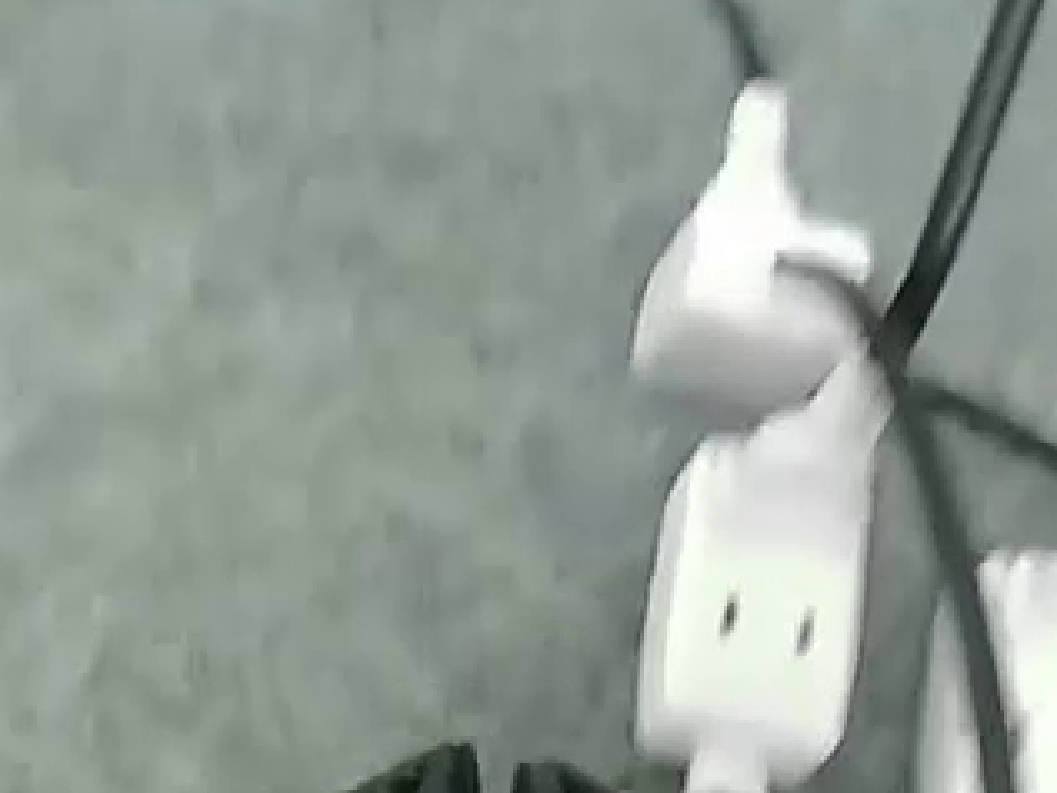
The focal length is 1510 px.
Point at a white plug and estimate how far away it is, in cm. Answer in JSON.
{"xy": [758, 581], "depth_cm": 23.0}
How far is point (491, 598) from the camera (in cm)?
24.0
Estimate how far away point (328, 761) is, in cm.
22.3
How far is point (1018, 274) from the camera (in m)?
0.30
